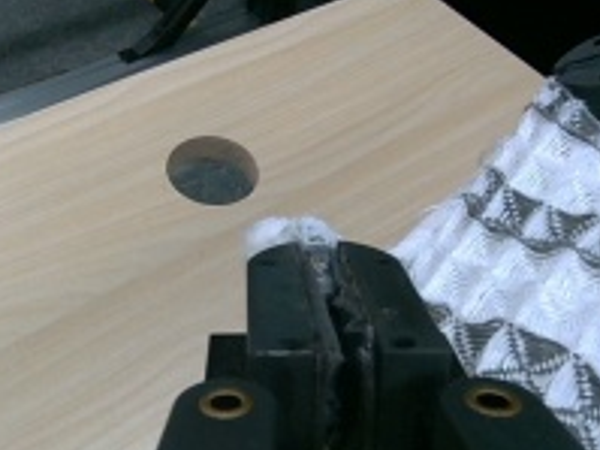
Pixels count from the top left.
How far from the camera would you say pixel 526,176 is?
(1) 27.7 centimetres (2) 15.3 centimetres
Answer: 2
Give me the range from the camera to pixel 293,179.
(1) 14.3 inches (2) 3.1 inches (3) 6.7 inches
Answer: 1
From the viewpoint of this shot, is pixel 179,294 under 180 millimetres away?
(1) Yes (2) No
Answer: 2
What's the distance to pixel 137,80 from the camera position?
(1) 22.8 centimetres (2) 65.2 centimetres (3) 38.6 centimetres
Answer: 3
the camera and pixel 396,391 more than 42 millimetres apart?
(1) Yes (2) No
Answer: 1
